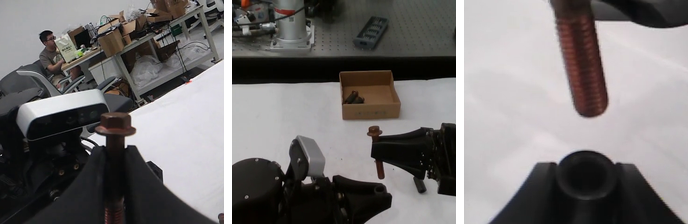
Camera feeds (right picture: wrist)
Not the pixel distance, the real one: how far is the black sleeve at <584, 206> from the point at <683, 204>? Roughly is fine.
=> I'd say 0.30 metres.
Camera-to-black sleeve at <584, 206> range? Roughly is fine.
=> 0.10 metres or so.
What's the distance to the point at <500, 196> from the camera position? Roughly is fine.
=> I'd say 0.32 metres.
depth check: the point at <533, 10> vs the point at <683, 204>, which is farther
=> The point at <533, 10>, I'd say.
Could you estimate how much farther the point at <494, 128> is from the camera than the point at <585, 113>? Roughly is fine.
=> My estimate is 0.27 metres.
